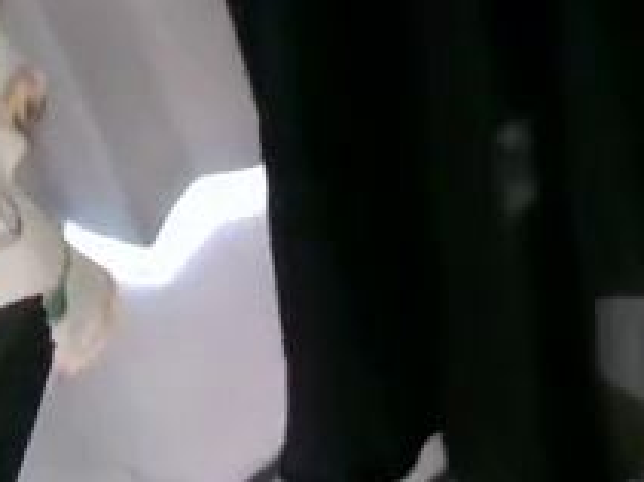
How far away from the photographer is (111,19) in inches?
47.27

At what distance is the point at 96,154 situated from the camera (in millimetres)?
1256

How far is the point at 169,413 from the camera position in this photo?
111.9cm

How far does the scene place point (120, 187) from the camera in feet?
4.217

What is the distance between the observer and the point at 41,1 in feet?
3.739

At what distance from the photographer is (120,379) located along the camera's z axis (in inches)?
45.62
